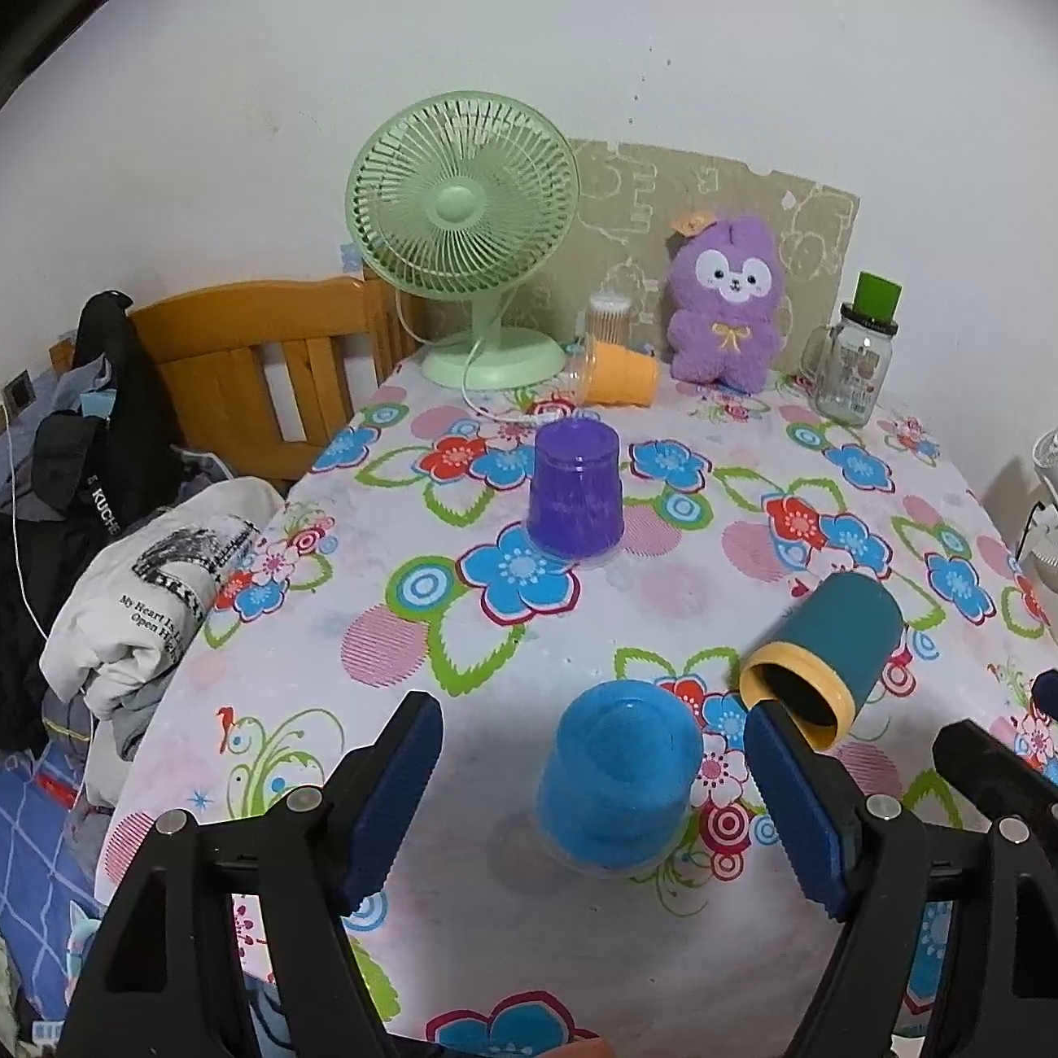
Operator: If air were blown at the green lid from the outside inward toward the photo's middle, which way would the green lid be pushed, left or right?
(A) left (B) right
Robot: (A) left
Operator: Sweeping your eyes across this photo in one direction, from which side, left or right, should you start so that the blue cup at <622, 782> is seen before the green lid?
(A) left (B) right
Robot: (A) left
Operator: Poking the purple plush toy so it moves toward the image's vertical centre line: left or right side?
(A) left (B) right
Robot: (B) right
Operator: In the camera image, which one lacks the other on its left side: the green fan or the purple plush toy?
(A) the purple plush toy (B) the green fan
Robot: (B) the green fan
